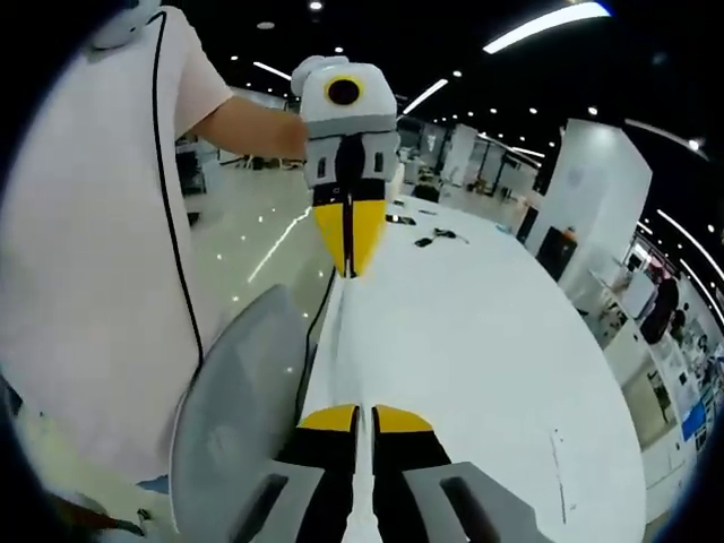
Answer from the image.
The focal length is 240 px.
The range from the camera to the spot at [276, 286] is 41.1 centimeters.
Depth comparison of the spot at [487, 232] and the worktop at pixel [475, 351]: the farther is the spot at [487, 232].
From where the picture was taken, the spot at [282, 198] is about 399.5 centimeters away.
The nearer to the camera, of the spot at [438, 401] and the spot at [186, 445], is the spot at [186, 445].
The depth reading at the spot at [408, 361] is 50.2 centimeters.
